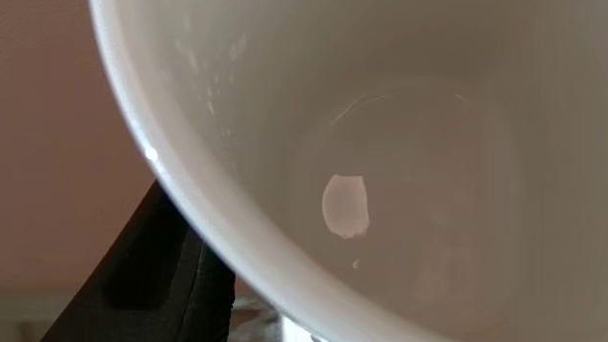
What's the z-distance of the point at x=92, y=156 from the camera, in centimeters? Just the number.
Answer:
39.0
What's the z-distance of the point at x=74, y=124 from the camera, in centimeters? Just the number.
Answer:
37.4
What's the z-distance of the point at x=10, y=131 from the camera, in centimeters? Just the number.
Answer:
37.5
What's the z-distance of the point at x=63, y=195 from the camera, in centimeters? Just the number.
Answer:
40.7
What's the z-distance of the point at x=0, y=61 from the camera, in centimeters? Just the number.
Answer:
34.5
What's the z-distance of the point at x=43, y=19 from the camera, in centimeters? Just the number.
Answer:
33.0
